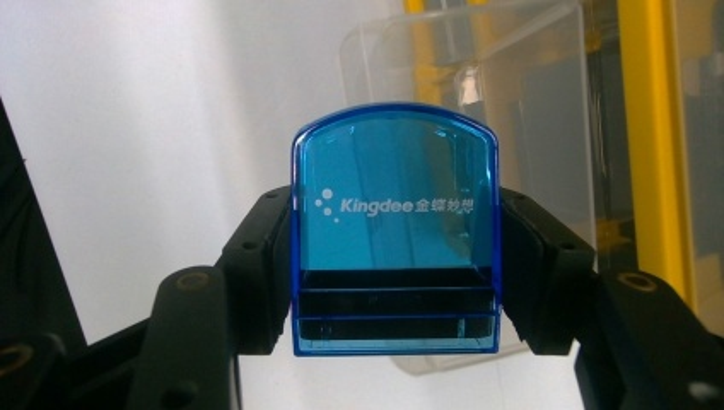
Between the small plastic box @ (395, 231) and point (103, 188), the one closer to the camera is the small plastic box @ (395, 231).
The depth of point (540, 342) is 7.5 cm.
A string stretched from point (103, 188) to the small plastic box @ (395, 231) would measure 29.5 cm.
